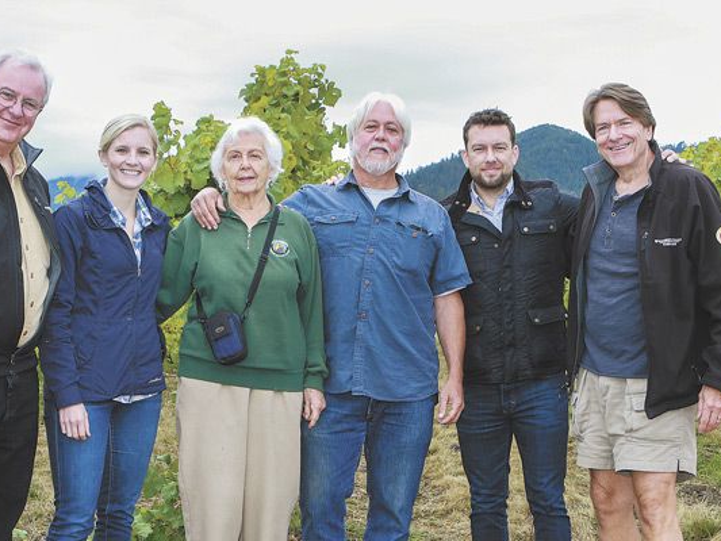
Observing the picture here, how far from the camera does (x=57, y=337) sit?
2967 millimetres

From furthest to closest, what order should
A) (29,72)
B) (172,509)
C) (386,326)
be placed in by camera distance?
(172,509) → (386,326) → (29,72)

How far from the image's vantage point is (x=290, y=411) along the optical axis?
10.5 ft

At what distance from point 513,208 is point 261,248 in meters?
1.22

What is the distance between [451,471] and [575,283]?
4.19 m

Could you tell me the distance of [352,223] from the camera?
3.45 m

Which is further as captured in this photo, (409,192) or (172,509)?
(172,509)

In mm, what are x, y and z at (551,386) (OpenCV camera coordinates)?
(829, 504, 3786)

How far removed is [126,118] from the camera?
3.17m

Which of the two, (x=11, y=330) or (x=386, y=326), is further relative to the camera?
(x=386, y=326)

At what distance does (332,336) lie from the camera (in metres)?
3.41

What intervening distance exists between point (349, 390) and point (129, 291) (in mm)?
935

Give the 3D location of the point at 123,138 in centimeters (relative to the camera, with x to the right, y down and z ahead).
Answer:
(-87, -49, 312)

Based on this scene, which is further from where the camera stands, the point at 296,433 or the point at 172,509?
the point at 172,509

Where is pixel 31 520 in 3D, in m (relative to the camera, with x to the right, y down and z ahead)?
(-2.24, 1.70, 5.74)

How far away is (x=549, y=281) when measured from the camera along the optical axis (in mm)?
3790

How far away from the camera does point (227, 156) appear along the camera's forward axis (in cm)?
325

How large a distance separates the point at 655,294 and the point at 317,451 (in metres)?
1.42

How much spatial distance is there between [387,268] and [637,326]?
0.99m

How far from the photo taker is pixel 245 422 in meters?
3.14

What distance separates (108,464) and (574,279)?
201cm

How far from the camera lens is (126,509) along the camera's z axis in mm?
3238

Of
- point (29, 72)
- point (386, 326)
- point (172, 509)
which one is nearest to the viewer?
point (29, 72)
